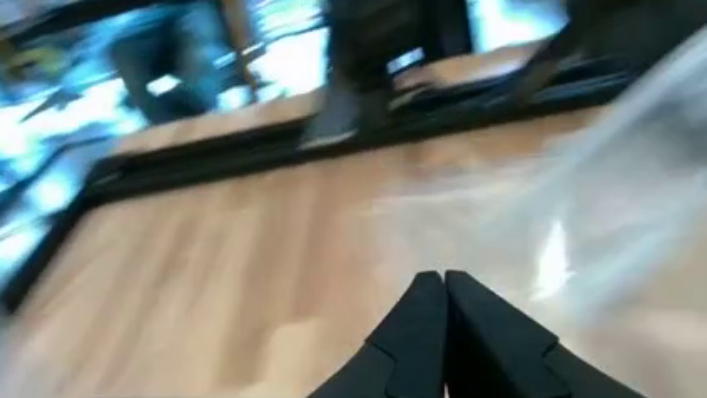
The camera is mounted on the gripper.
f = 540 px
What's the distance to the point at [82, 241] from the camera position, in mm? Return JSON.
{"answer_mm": 612}

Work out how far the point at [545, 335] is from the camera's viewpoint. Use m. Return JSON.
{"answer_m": 0.074}

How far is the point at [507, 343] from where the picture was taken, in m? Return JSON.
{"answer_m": 0.072}

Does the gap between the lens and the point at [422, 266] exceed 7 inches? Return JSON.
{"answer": true}

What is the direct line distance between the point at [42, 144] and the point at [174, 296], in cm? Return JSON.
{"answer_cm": 328.4}

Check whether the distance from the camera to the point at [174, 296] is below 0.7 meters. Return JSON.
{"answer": true}

